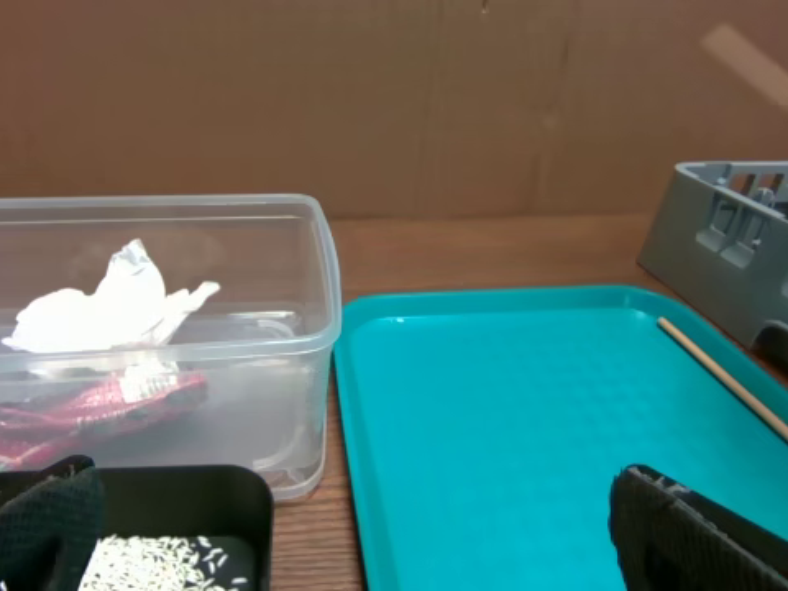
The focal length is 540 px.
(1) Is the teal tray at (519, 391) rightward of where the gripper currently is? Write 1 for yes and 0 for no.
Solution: 1
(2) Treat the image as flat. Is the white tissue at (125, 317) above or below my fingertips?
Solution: Above
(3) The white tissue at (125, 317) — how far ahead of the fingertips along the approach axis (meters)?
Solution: 0.231 meters
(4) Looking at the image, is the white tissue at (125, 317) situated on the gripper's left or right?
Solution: Left
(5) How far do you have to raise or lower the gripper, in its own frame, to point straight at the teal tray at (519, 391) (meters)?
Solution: 0.151 meters down
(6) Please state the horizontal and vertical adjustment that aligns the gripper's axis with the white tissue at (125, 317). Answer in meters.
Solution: 0.151 meters left / 0.091 meters down
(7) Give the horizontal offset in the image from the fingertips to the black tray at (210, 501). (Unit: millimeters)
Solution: 71 millimeters left
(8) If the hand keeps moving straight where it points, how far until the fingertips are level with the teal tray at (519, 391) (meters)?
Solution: 0.236 meters
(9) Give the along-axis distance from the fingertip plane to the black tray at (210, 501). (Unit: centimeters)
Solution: 11.5 centimeters
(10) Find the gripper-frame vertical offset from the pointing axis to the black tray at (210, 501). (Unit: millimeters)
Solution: 128 millimeters down
